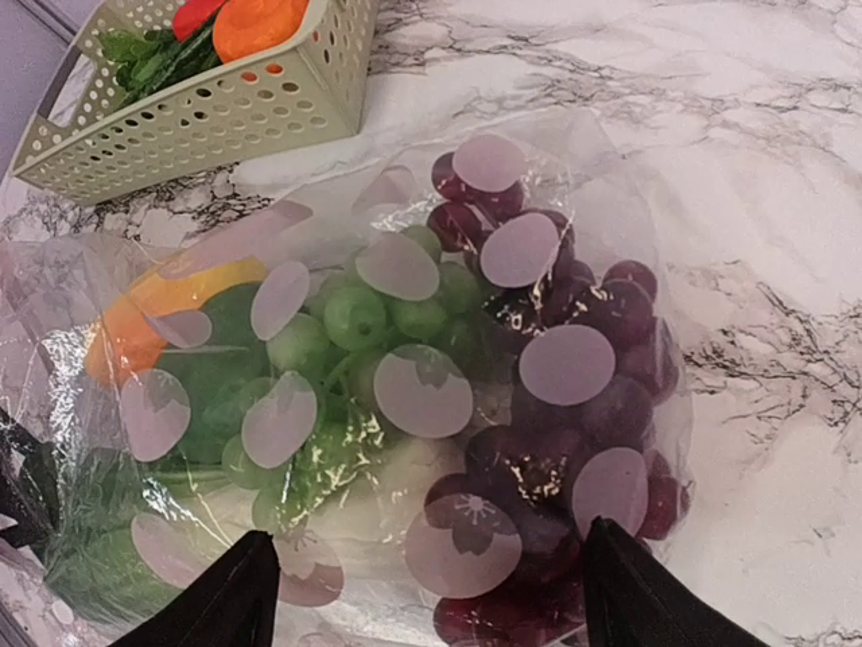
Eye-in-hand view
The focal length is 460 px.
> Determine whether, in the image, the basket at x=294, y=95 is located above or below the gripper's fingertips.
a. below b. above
b
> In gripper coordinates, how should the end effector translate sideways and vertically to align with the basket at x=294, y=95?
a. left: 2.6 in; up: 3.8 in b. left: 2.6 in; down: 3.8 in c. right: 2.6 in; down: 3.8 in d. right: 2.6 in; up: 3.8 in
a
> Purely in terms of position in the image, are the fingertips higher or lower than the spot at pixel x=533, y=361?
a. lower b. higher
a
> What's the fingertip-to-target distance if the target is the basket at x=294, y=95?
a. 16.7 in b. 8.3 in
b
